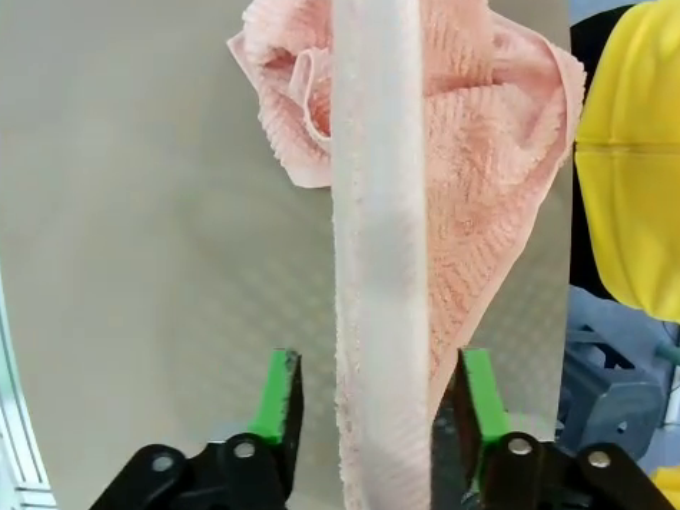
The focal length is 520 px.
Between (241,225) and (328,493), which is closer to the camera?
(241,225)

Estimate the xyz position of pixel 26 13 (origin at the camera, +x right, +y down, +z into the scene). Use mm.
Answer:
(-309, -232, 402)

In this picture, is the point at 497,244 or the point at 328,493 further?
the point at 328,493

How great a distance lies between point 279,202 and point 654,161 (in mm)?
363

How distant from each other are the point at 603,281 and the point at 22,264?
2.162 feet

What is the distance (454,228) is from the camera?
13.28 inches

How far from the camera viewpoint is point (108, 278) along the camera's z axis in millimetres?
460

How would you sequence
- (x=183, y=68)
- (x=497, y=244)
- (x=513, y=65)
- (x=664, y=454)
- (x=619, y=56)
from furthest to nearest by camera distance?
1. (x=664, y=454)
2. (x=619, y=56)
3. (x=183, y=68)
4. (x=513, y=65)
5. (x=497, y=244)

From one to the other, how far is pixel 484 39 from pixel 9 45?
435 mm

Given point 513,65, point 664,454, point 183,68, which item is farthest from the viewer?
point 664,454

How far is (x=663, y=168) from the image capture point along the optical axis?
0.420 meters

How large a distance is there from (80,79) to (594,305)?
1.631 meters

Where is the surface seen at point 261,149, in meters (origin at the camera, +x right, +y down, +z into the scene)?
(-0.072, -0.096, 0.462)

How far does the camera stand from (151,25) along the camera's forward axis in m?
0.427

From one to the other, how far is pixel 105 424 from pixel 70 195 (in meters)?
0.234

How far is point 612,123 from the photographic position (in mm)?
487

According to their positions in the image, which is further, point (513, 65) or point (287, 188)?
point (287, 188)

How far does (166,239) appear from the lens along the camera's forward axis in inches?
18.22

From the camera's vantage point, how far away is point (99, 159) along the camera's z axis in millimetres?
441

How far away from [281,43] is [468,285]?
225 mm

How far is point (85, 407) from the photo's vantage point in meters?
0.476

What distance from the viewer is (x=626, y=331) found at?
1625mm

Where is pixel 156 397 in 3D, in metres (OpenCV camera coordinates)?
(-0.184, 0.143, 0.486)
